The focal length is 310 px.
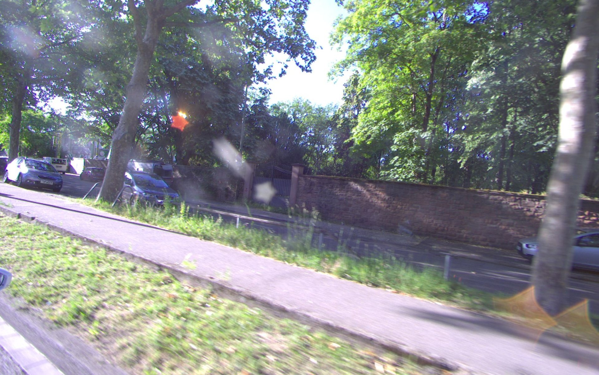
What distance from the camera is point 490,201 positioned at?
1419cm

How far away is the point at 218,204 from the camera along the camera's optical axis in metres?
22.6

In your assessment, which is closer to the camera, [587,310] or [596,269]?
[587,310]

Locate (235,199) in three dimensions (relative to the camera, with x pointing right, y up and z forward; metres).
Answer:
(-4.89, -0.27, 23.07)

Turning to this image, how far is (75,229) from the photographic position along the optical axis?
6.23m

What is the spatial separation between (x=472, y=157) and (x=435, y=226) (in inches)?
892

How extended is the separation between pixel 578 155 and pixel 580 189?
45cm

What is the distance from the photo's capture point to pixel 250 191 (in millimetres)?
22585

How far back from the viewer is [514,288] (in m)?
6.91

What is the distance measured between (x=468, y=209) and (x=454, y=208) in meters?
0.61

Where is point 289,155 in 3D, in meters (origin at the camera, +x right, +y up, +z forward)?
(-1.20, 4.09, 32.61)

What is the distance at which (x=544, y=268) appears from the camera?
4.38 m

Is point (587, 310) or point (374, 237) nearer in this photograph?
point (587, 310)

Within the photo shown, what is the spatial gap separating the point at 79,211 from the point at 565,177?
11.2 meters

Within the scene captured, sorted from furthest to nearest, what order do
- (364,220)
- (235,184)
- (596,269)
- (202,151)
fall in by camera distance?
1. (202,151)
2. (235,184)
3. (364,220)
4. (596,269)

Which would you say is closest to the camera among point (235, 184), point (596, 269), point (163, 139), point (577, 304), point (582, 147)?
point (582, 147)

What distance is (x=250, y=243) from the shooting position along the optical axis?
6.79 metres

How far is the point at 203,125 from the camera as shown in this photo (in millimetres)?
30362

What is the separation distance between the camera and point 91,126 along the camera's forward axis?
37430 millimetres

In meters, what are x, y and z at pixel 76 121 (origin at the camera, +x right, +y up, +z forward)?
(-22.43, 7.21, 30.85)

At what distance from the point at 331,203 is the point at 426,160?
574cm

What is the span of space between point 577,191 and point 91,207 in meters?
12.2

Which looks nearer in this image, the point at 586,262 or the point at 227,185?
the point at 586,262
